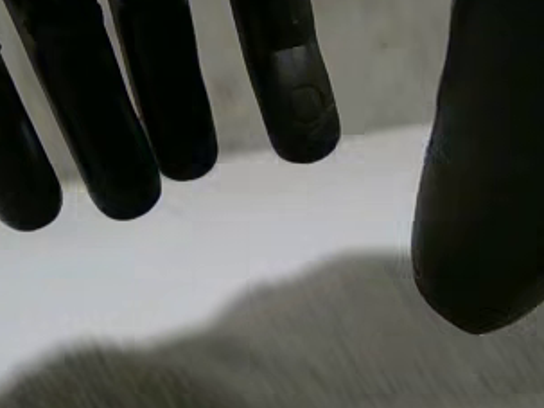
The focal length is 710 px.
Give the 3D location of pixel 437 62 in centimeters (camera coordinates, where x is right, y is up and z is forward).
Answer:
(19.8, 16.9, 86.5)

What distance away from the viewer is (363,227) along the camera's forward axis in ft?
1.763

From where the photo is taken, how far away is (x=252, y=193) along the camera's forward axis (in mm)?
632

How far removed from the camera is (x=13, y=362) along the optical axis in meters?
0.346

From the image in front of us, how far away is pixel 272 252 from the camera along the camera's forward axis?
0.488 meters

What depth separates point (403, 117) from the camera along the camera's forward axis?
0.859 m

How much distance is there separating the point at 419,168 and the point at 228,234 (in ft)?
0.838

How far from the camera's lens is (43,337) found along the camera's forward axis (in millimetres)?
371

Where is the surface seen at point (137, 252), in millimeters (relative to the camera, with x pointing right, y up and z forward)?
(-95, -35, 493)

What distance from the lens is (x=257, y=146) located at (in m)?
0.770

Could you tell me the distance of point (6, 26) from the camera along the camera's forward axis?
617 mm

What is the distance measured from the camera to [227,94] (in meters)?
0.738

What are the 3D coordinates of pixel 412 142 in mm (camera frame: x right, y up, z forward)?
(155, 67, 796)
